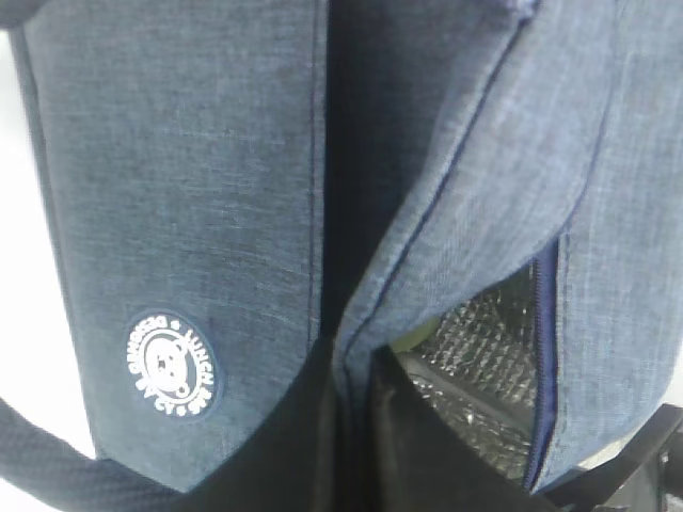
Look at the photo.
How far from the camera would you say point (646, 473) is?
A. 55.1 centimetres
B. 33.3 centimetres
A
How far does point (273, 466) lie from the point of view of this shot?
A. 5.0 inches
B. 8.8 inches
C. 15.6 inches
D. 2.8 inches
D
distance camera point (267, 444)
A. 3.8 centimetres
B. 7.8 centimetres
B
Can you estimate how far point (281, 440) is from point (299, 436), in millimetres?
3 millimetres
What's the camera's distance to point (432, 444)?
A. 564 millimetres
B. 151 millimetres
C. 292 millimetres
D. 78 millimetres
D
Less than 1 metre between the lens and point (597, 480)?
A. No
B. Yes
B
